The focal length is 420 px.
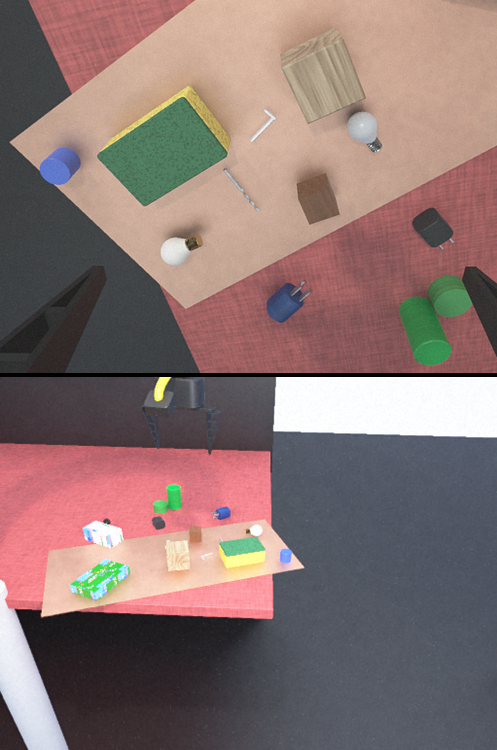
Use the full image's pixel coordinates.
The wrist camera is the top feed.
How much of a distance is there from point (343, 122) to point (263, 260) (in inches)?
7.21

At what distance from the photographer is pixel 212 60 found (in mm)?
378

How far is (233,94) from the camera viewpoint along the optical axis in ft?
1.285

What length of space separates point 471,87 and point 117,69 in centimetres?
32.0

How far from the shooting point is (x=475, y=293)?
0.113 metres

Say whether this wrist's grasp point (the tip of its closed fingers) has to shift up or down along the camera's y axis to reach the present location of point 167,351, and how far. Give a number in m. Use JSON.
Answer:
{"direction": "down", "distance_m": 0.706}

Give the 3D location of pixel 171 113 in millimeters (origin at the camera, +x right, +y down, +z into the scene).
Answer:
(-65, -61, 364)

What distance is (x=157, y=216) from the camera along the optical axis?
0.462m

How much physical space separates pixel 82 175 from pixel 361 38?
0.300 m

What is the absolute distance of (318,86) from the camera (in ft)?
1.089

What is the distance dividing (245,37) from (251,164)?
0.121 meters

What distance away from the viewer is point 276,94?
390 millimetres

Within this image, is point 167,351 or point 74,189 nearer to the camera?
point 74,189

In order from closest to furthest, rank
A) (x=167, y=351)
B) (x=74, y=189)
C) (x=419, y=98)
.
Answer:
1. (x=419, y=98)
2. (x=74, y=189)
3. (x=167, y=351)

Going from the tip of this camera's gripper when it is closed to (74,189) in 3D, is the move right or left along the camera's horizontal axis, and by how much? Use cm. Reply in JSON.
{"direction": "left", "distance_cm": 18.8}

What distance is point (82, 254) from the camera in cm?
166.5

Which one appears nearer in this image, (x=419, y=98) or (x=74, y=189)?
(x=419, y=98)

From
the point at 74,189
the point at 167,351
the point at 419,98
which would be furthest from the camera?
the point at 167,351

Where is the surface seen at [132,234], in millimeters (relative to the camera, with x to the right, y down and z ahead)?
(-126, 52, 475)

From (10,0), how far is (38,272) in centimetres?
99.7

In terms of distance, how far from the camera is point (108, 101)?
1.318 ft

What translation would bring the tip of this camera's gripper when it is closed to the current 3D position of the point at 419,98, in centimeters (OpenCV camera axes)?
(14.8, -10.7, 25.8)

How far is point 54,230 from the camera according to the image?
1.615 meters

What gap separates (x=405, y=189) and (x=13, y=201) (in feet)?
4.928

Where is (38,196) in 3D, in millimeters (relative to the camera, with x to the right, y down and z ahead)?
(-733, 37, 1546)
